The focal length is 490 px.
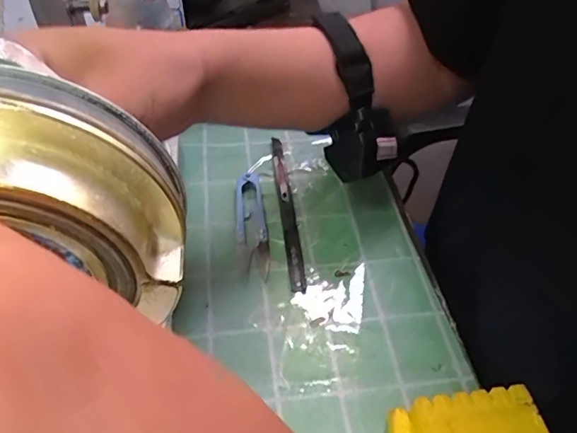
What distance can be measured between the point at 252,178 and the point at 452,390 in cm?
22.0

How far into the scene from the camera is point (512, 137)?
330 mm

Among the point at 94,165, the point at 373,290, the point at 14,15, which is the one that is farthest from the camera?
the point at 14,15

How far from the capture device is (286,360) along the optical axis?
31.4 centimetres

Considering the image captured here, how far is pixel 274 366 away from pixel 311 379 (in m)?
0.03

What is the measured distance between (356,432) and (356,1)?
1.772 ft

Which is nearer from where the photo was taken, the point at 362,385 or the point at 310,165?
the point at 362,385

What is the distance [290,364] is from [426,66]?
0.25m

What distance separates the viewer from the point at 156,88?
238 millimetres

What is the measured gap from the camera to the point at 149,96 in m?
0.23

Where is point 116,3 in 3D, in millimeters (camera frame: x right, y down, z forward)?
(-142, -175, 405)

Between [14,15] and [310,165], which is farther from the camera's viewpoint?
[14,15]

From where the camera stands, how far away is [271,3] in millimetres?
618

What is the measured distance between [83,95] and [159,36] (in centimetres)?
10.5

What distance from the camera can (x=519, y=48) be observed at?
0.33m

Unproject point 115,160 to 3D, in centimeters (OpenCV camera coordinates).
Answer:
(-5.8, -1.9, 16.4)

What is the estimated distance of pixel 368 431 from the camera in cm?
28.5

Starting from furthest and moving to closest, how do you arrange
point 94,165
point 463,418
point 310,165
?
point 310,165 → point 463,418 → point 94,165

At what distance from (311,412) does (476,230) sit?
0.16m

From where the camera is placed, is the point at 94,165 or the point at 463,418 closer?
the point at 94,165

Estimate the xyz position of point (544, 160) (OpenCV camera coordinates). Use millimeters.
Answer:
(169, -37, 327)

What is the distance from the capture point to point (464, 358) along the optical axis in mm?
317

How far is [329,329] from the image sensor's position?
328 mm
